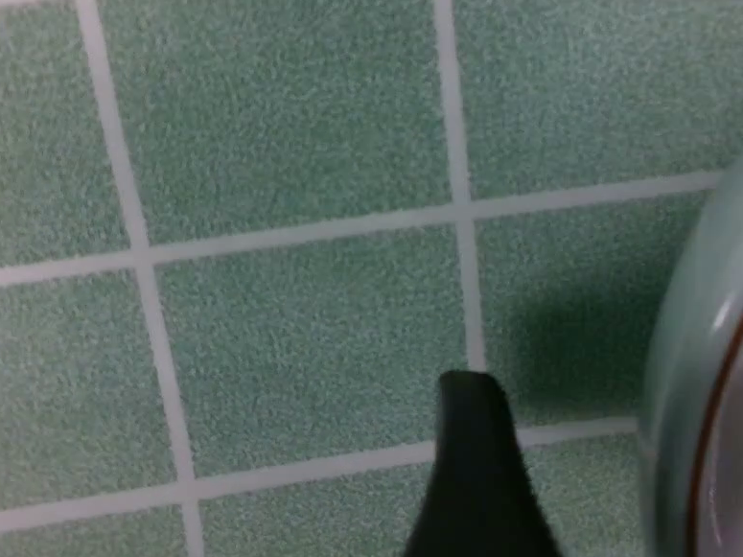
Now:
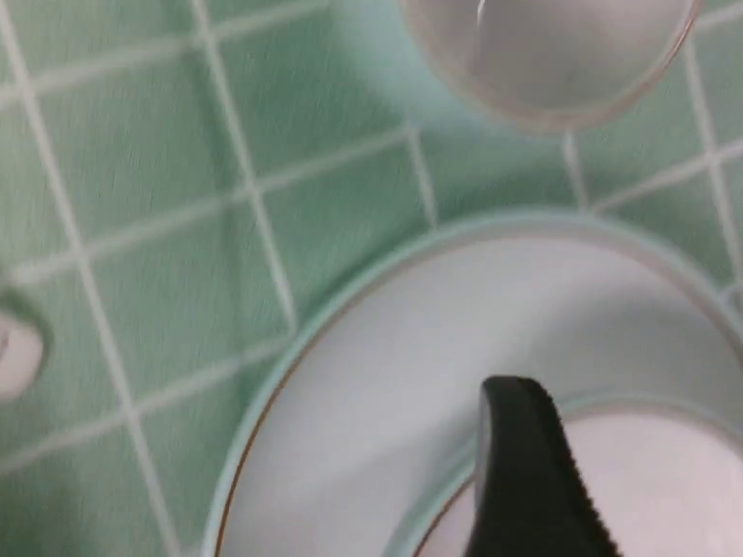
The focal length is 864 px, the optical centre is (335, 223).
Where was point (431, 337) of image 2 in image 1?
out of view
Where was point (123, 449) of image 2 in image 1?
out of view
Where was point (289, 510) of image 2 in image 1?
out of view
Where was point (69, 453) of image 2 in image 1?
out of view
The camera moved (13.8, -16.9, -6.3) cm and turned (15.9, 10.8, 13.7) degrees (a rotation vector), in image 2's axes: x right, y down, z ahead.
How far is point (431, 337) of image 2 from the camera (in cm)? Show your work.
In image 1: out of view, so can't triangulate
Estimated depth ≈ 22.4 cm
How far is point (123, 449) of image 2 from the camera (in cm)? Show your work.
In image 1: out of view, so can't triangulate
Estimated depth ≈ 21.5 cm
